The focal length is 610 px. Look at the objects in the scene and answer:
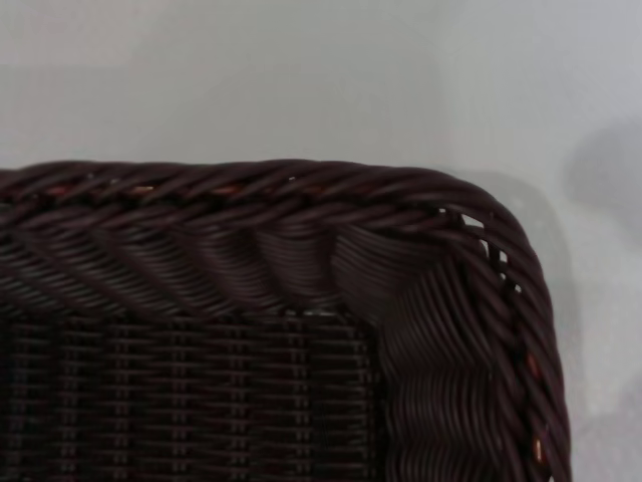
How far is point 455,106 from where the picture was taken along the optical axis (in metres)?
0.268

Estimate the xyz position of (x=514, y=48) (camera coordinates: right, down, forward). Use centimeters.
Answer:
(8.1, -8.5, 26.8)

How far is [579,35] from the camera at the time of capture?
266mm

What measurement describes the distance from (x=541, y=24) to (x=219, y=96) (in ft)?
0.479

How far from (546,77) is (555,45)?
0.58 inches

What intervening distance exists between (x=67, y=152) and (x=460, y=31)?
0.608 feet

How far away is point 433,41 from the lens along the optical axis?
272 mm

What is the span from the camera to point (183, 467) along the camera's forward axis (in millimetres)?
250

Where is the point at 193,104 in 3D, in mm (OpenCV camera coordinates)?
(-62, -63, 279)

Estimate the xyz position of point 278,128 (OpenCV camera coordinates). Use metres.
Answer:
(-0.022, -0.052, 0.274)

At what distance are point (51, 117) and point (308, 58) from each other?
12.1 centimetres

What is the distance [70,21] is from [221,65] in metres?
0.077

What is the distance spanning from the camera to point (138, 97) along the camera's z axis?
0.281m

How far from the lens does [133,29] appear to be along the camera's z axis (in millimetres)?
286

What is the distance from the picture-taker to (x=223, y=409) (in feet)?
0.829

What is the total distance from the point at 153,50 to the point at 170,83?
1.8cm

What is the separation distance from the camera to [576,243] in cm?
25.5

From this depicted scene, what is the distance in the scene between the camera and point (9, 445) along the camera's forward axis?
0.258m
